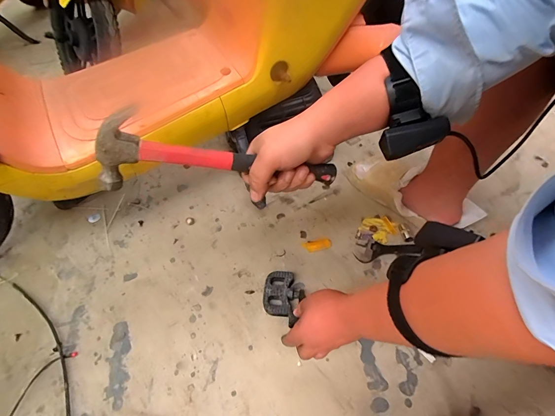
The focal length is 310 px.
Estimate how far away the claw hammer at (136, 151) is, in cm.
35.9
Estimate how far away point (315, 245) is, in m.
0.68
